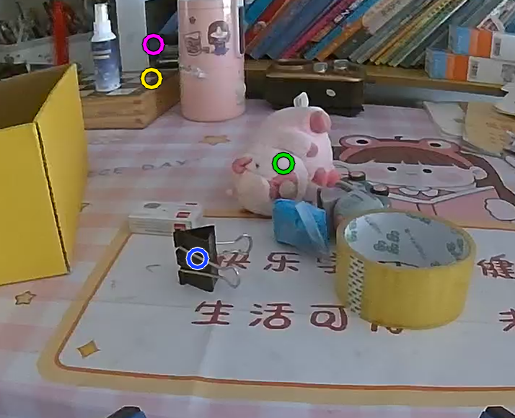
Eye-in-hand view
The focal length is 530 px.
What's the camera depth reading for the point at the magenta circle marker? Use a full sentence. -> The range from the camera to the point at the magenta circle marker is 804 millimeters.
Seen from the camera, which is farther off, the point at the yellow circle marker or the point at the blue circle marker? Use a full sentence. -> Given the point at the yellow circle marker and the point at the blue circle marker, the farther one from the lens is the point at the yellow circle marker.
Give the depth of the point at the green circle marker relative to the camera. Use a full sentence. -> In camera coordinates, the point at the green circle marker has a depth of 424 millimeters.
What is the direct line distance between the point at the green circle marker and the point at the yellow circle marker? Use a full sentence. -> The point at the green circle marker and the point at the yellow circle marker are 377 millimeters apart.
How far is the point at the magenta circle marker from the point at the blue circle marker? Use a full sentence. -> The Euclidean distance from the point at the magenta circle marker to the point at the blue circle marker measures 557 millimeters.
